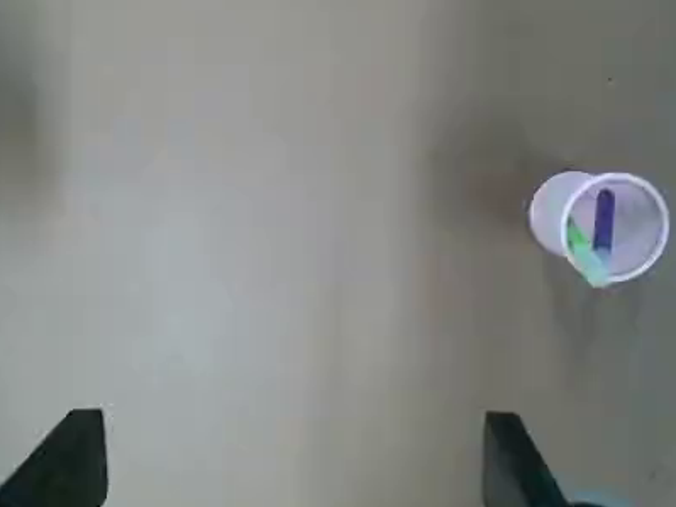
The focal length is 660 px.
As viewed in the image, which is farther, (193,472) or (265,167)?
(193,472)

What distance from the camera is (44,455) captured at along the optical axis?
4.74 inches

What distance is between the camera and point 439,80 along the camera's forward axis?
1.994ft

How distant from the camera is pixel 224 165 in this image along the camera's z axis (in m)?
0.619

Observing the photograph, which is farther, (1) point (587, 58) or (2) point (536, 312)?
(2) point (536, 312)

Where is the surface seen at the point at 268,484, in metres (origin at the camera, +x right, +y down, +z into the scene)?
(-0.070, 0.232, 0.678)

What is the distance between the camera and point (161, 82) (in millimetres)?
603

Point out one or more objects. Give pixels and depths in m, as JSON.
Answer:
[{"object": "green pen", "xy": [587, 256], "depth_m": 0.540}]

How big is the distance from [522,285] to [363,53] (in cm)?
27.1

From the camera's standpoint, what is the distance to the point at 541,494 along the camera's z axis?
0.110 meters

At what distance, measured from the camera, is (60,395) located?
658 mm

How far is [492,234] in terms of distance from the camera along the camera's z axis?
0.635 m

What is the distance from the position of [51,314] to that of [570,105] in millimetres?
538

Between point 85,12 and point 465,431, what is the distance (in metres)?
0.545

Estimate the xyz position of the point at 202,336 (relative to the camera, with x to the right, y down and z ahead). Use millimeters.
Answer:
(-133, 80, 649)

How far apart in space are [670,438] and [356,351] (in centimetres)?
33.0

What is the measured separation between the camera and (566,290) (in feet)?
2.122
